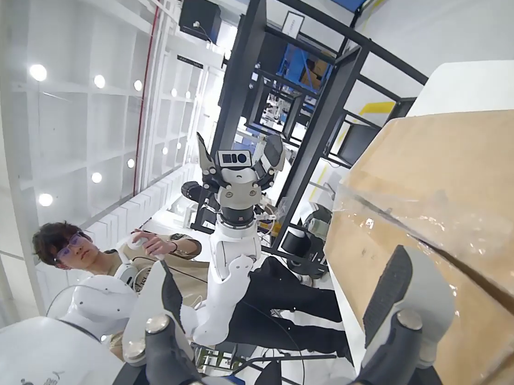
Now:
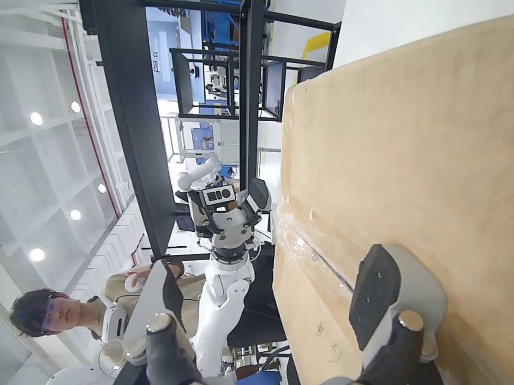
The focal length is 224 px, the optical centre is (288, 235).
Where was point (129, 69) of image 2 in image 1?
[239, 74]
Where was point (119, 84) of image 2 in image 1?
[232, 82]
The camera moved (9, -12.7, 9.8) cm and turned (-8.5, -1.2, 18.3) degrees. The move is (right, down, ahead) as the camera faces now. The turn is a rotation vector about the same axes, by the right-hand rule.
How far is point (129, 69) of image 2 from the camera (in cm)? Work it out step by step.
In image 1: (239, 74)
Lens distortion: too large to triangulate
Depth by eye ≈ 54.9 cm
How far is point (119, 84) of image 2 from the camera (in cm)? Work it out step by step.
In image 1: (232, 82)
Lens distortion: too large to triangulate
Depth by eye ≈ 50.1 cm
